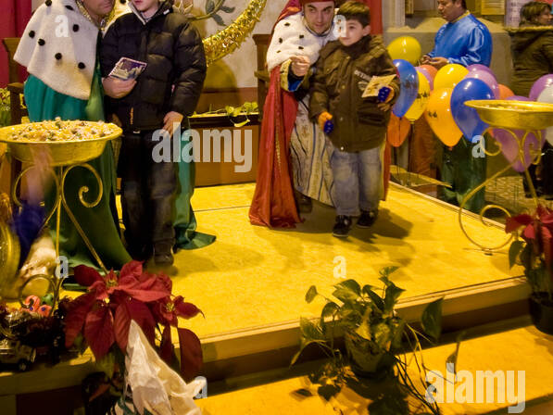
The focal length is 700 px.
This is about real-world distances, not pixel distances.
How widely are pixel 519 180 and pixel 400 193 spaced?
237 centimetres

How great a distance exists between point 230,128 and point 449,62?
5.72 feet

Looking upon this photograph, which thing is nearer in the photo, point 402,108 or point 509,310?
point 509,310

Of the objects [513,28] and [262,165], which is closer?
[262,165]

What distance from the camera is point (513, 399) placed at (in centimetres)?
275

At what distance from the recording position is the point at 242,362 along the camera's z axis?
2847mm

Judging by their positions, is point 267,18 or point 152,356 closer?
point 152,356

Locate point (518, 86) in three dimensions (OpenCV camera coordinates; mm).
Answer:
(2363, -1199, 7173)

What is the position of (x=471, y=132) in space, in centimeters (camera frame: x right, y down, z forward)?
(117, -46, 437)

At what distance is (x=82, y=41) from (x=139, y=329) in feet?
6.13

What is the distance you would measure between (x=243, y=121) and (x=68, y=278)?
96.7 inches

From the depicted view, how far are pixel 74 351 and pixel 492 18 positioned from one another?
23.9 ft

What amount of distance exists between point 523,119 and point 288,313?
5.06 ft

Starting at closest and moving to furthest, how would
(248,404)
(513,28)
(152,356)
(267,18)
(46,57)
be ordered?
(152,356) < (248,404) < (46,57) < (267,18) < (513,28)

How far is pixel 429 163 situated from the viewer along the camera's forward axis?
6896 mm

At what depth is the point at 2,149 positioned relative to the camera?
2.24 m

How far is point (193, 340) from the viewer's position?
2.29 metres

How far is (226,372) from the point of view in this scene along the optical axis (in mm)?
2822

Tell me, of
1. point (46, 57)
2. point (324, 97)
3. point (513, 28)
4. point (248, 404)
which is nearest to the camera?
point (248, 404)

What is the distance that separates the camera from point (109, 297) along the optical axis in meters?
2.23

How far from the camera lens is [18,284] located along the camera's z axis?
2.01 metres

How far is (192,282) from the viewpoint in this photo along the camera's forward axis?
3414mm

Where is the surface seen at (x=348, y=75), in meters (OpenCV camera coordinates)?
(0.41, -0.78, 4.15)
